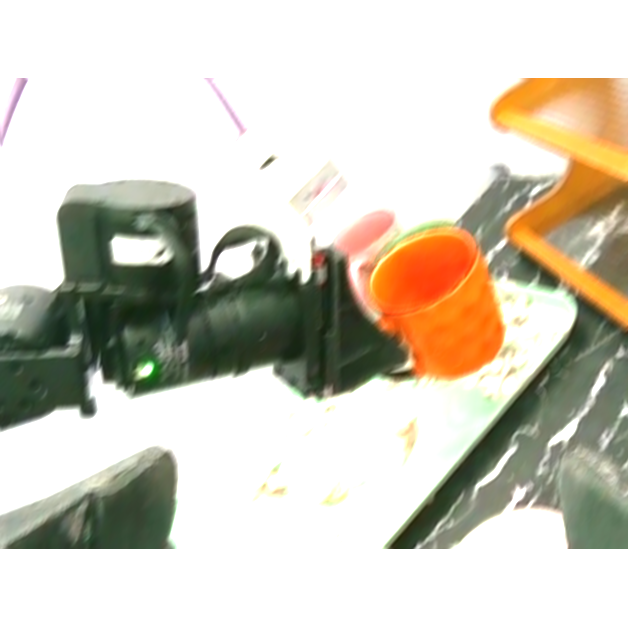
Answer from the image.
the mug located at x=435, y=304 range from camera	47.5 centimetres
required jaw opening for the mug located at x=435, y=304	8.4 centimetres
